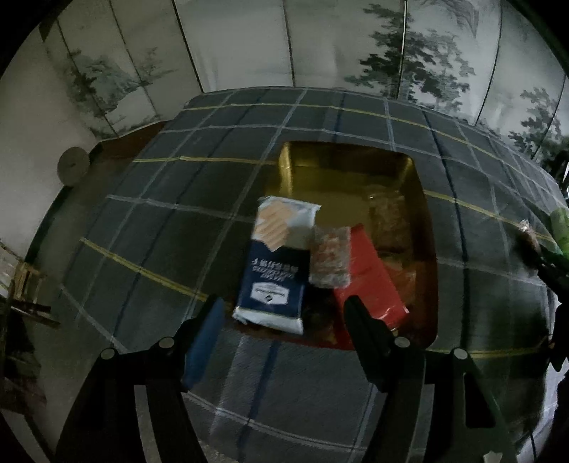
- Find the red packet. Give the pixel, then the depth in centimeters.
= [370, 281], 17.5 cm
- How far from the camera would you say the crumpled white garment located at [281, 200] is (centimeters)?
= not visible
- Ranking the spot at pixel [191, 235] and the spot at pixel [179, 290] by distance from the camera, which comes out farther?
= spot at pixel [191, 235]
